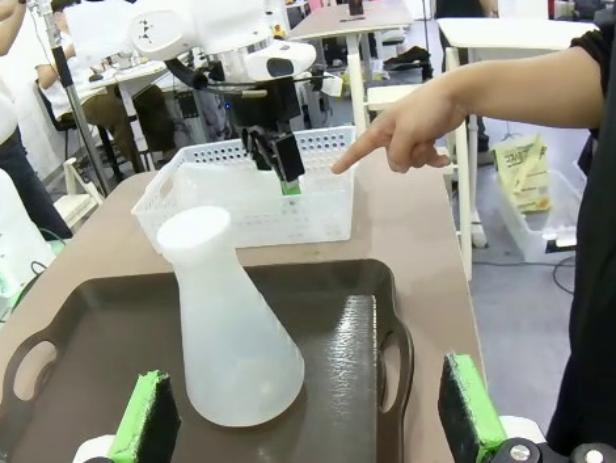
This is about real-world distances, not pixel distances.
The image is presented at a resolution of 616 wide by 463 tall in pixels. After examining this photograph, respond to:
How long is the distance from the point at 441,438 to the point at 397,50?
499.4 cm

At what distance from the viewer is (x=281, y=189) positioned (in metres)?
0.65

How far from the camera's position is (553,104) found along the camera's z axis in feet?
1.35

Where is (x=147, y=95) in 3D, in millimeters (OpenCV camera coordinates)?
(-989, -857, 2763)

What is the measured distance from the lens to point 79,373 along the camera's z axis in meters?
0.45

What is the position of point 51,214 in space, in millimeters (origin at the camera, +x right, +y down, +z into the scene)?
(-733, -58, 1230)

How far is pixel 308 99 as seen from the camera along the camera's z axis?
8.957ft

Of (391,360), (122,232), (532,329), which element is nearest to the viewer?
(391,360)

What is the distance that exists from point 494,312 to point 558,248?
451 mm

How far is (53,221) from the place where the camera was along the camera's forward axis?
1234 millimetres

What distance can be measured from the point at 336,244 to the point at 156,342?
0.24m

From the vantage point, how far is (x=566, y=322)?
151.1cm

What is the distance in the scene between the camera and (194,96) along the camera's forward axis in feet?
7.96

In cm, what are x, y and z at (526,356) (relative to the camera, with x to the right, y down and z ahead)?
(73.2, 40.6, 143.7)

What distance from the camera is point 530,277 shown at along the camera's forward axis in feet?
5.77

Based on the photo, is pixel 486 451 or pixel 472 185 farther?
pixel 472 185

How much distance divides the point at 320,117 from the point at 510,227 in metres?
1.44

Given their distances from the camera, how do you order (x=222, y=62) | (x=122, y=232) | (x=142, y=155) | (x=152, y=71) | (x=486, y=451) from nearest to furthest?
(x=486, y=451)
(x=222, y=62)
(x=122, y=232)
(x=152, y=71)
(x=142, y=155)

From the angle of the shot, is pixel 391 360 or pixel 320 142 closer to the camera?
pixel 391 360

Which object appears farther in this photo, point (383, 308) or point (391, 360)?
point (383, 308)

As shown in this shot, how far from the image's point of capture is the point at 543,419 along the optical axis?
3.983 feet

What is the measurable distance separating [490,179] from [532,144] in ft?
1.56

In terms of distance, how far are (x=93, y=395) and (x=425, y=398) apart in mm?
318
